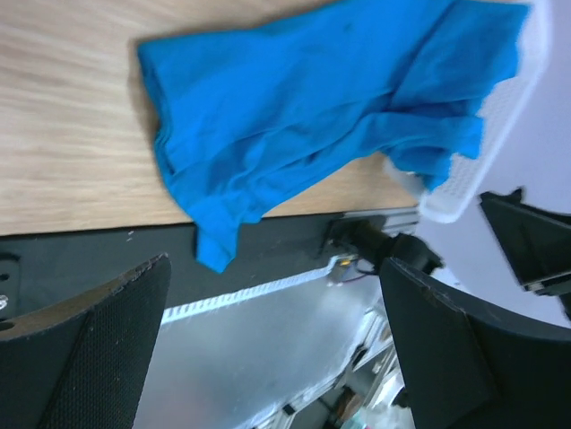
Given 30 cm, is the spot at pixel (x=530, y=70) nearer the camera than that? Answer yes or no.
No.
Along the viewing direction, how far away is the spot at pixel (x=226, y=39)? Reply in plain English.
The depth at the spot at pixel (x=226, y=39) is 28.1 cm.
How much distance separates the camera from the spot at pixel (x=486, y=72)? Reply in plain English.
The photo places the spot at pixel (x=486, y=72) at a depth of 45.9 cm.
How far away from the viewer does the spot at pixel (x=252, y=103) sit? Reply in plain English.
The depth at the spot at pixel (x=252, y=103) is 33.7 cm.
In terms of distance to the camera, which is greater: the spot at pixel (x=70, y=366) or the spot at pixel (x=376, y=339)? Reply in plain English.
Between the spot at pixel (x=376, y=339) and the spot at pixel (x=70, y=366), the one that lies farther from the camera is the spot at pixel (x=376, y=339).
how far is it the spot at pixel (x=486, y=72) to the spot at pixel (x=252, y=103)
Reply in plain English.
The 3D distance between the spot at pixel (x=486, y=72) and the spot at pixel (x=252, y=103) comes to 33.1 cm.
